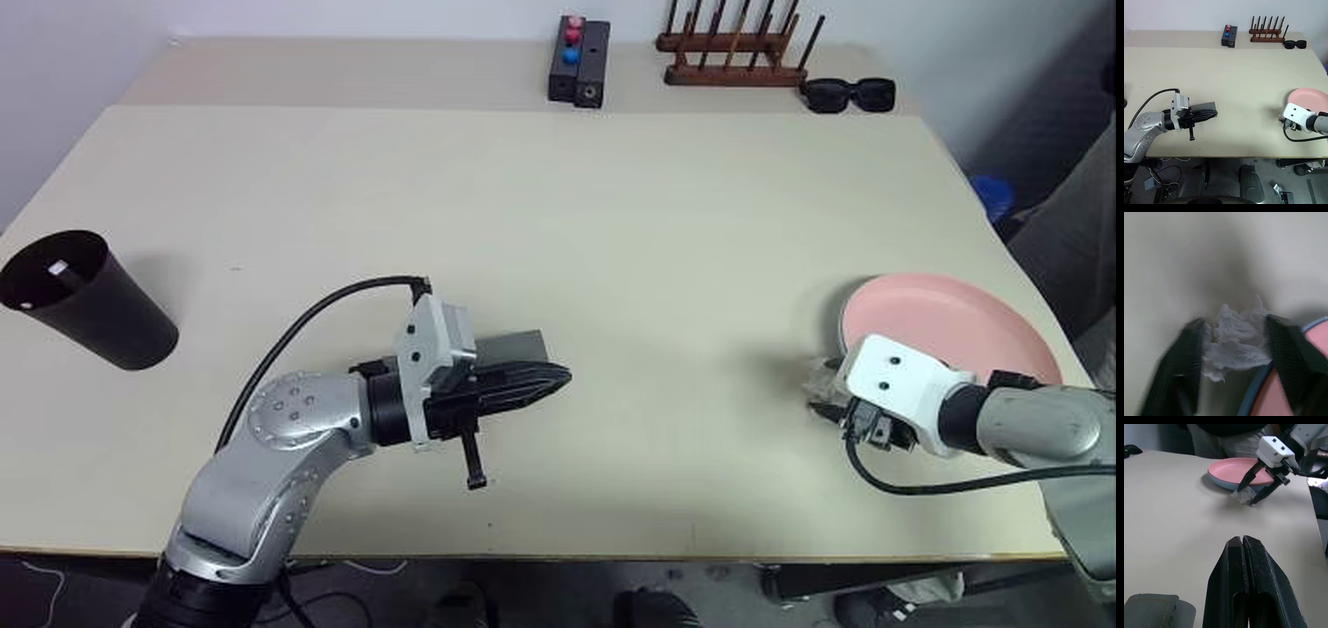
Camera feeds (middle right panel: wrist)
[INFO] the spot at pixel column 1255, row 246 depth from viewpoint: 0.134 m
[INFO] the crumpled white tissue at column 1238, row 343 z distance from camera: 0.096 m
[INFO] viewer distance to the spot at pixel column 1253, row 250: 0.132 m
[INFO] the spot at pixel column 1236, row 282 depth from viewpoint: 0.120 m
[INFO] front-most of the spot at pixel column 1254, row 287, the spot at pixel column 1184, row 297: the spot at pixel column 1184, row 297
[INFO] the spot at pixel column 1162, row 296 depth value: 0.099 m
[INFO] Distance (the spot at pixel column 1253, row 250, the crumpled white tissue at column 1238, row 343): 0.078 m
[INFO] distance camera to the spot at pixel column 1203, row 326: 0.097 m
